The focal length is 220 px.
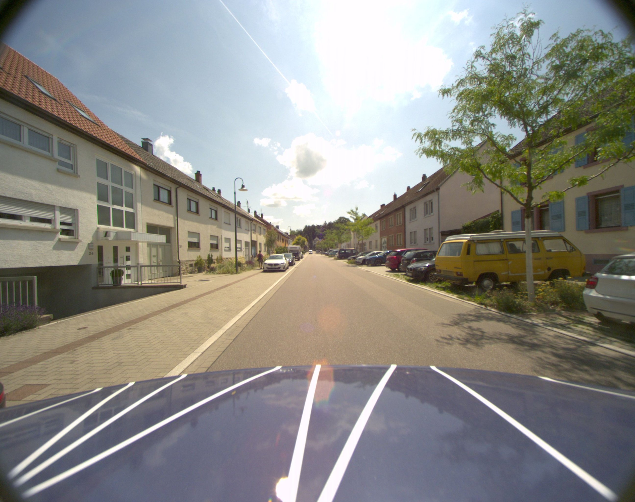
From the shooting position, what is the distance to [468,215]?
21311 millimetres

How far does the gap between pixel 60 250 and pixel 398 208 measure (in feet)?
103

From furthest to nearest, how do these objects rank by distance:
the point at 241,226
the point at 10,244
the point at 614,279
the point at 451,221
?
the point at 241,226, the point at 451,221, the point at 10,244, the point at 614,279

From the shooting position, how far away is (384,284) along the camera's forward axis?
35.9 feet

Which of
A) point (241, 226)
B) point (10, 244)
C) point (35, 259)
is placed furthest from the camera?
point (241, 226)

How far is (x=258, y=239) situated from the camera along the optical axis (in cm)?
3752

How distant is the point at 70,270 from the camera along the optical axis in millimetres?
9840

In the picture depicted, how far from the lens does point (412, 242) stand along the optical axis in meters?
28.0

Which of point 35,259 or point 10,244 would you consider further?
point 35,259

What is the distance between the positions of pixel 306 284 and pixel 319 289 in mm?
1559

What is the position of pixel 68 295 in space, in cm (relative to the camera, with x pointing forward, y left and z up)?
(983, 1102, -186)

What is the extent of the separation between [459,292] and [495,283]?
112 cm

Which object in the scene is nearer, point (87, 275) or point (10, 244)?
point (10, 244)

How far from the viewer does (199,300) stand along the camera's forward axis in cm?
791

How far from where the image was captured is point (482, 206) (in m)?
21.2

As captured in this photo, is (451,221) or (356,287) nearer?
(356,287)

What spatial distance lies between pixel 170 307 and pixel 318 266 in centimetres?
1713

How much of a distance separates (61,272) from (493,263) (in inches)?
683

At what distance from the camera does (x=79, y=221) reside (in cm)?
944

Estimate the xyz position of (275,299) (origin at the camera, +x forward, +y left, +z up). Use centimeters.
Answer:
(805, 157, -165)

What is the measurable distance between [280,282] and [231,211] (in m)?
17.1

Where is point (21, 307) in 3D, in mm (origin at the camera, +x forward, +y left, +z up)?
(4714, 6277, -1131)

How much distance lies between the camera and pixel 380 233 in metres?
40.4
